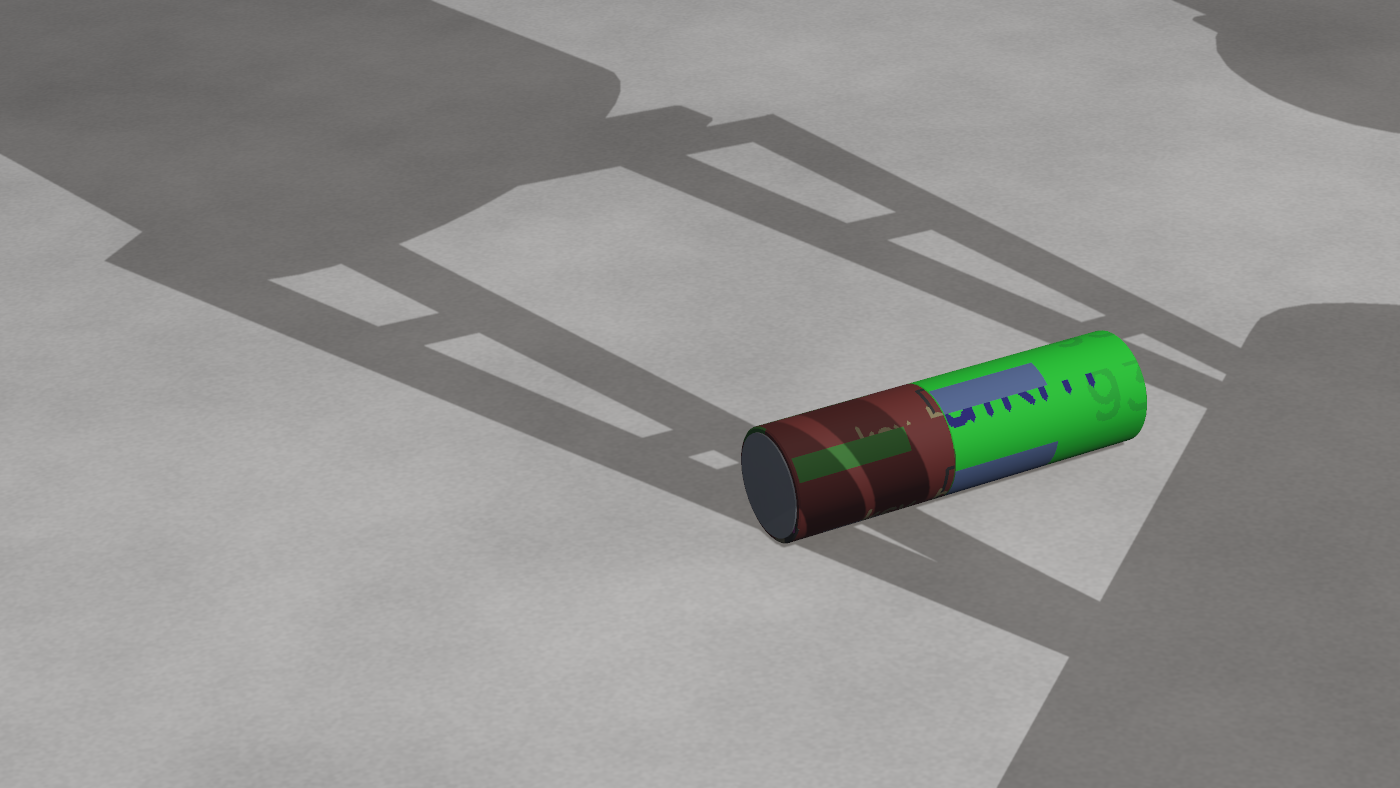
(1) For point (1264,754) and point (1097,365), which is farther from the camera?
Solution: point (1097,365)
(2) Find the depth of point (750,458). Use cm. A rough figure will do.
Solution: 31
(3) Range to the battery at (941,435)? Use cm. A rough figure will do.
Solution: 31
(4) Say which is nearer to the lens: point (345,444) or point (227,708).
Solution: point (227,708)
